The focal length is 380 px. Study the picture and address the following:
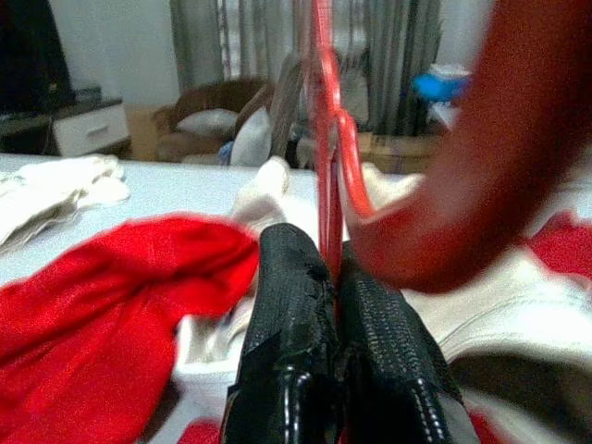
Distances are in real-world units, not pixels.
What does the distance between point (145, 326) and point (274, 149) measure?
3.651 feet

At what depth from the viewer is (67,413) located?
8.16 inches

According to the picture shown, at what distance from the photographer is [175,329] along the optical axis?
254mm

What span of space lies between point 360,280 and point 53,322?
0.830 feet

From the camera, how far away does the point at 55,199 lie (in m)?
0.51

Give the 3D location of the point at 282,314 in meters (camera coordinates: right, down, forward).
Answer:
(-0.002, 0.016, 0.063)

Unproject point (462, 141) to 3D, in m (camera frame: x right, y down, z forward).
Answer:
(0.024, -0.011, 0.053)

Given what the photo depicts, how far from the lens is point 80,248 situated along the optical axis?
283 mm

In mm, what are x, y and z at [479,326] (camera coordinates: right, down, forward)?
(86, 49, 171)

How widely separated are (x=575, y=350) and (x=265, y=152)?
121.5 centimetres

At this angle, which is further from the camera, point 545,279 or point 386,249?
point 545,279

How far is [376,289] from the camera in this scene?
0.07m

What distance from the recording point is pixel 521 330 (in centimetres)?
15.6

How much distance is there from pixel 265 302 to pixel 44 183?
615mm

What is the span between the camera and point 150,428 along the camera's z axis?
9.05 inches

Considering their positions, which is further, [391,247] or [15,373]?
[15,373]

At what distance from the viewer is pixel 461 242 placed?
5.5 cm

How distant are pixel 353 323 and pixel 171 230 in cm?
25.8

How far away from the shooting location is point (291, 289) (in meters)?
0.07

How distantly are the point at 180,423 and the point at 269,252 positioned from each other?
0.693ft

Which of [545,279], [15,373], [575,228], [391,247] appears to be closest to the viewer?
[391,247]

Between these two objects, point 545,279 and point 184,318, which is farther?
point 184,318

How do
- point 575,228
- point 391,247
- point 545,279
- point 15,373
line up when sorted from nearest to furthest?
point 391,247 → point 545,279 → point 15,373 → point 575,228
